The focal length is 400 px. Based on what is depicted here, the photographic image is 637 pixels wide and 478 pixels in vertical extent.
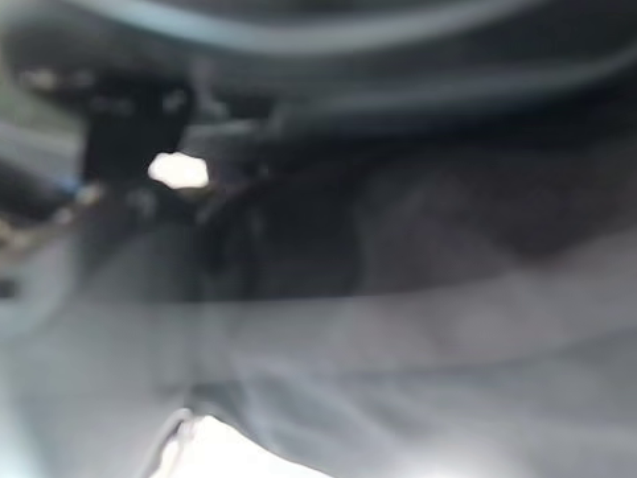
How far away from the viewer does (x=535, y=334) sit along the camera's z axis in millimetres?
58

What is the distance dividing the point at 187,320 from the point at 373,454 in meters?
0.038

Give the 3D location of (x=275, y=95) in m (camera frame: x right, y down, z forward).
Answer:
(-0.006, -0.022, 0.062)

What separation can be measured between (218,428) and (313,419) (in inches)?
0.71

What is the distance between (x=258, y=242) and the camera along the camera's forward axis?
7.3cm

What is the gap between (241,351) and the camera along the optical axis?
0.067 meters

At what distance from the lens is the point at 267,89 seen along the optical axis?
0.060 metres

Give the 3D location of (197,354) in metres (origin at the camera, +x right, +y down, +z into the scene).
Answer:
(-0.019, 0.019, 0.066)

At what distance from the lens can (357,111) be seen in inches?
2.90

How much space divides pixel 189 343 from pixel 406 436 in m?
0.039

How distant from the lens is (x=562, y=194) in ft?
0.209

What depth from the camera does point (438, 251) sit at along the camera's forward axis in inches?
2.60

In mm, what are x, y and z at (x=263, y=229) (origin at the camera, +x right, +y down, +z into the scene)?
(-10, -2, 76)

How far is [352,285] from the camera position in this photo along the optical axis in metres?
0.068

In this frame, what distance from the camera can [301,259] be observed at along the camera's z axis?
7.1cm

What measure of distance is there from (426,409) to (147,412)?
0.140 feet

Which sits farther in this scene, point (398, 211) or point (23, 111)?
point (398, 211)

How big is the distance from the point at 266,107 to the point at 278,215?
0.075 ft

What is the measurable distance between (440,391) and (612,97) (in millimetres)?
60
